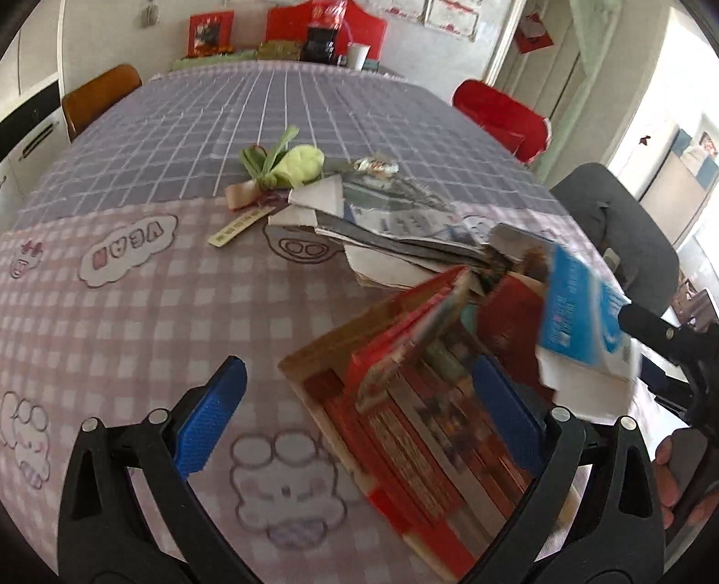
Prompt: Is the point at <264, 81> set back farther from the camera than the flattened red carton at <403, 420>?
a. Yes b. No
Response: a. Yes

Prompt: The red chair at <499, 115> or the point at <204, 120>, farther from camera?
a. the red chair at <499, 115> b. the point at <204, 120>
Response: a. the red chair at <499, 115>

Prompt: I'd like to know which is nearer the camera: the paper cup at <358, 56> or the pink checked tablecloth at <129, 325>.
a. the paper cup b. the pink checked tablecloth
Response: b. the pink checked tablecloth

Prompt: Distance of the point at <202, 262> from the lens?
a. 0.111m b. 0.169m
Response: b. 0.169m

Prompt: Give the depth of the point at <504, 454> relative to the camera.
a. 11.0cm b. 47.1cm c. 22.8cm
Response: a. 11.0cm

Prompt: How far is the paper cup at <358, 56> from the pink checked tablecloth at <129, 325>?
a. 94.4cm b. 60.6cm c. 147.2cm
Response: a. 94.4cm

